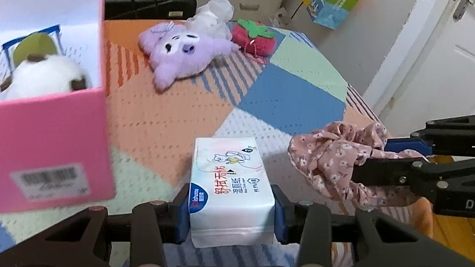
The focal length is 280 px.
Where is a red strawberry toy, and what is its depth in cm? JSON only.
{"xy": [253, 39], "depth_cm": 36.8}
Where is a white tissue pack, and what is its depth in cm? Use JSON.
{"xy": [230, 184], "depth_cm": 13.8}
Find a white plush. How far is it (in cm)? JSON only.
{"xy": [46, 78], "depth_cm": 16.9}
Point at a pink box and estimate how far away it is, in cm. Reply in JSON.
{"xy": [20, 127], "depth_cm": 11.1}
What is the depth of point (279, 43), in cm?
44.3
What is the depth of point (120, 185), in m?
0.206
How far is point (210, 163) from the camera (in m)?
0.155
